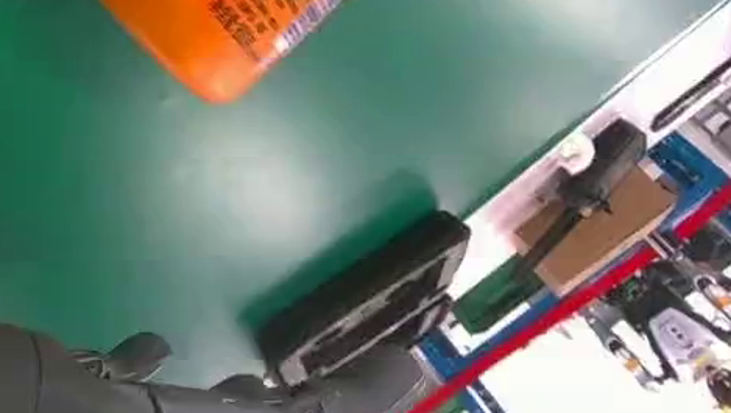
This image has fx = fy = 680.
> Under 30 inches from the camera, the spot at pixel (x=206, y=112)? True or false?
true
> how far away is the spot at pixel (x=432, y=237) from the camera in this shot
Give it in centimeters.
70.4 centimeters or so.
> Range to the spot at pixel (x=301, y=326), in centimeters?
Somewhere near 67.5 centimeters.
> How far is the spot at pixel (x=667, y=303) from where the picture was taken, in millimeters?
Roughly 3597 millimeters from the viewpoint.
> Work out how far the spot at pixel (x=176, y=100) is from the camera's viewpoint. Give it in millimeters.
I'd estimate 309 millimeters.
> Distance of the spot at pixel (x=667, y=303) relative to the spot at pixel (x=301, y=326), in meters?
Somewhere around 3.317 meters.
